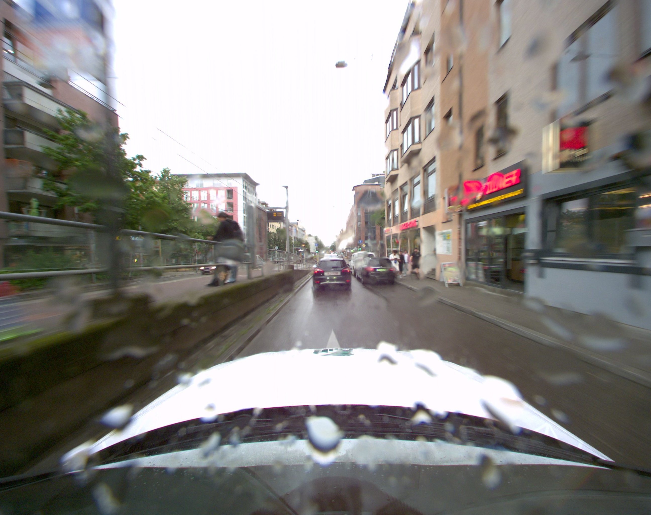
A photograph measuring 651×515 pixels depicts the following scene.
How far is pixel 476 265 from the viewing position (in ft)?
30.6

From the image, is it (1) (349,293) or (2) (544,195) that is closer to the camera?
(2) (544,195)

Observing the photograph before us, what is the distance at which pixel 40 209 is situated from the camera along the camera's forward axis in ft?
58.8

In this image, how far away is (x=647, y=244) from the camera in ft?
13.4

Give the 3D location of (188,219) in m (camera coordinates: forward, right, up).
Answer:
(36.02, -20.91, 5.36)

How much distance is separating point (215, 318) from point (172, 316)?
4.79 feet

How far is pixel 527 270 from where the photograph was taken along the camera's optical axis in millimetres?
6840

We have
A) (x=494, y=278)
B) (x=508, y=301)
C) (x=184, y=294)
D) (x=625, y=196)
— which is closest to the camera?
(x=184, y=294)

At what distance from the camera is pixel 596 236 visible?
5113 mm

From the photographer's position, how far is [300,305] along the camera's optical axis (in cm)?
779

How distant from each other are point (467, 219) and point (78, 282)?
36.4 feet

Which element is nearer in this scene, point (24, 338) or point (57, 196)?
point (24, 338)

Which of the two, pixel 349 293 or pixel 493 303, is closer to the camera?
pixel 493 303

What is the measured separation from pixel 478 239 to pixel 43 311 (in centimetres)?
1080

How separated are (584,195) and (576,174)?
0.50 meters

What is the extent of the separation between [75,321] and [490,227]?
37.0 ft

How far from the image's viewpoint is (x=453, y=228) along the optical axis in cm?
1091

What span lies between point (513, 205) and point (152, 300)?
29.5ft

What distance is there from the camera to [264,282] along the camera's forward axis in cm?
725

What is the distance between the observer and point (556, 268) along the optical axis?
5.96 meters

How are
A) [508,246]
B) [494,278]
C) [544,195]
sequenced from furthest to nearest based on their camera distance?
[494,278], [508,246], [544,195]

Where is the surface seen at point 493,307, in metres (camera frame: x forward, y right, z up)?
(6.35, 4.27, -1.31)

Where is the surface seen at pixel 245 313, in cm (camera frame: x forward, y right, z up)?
(596, -207, -140)
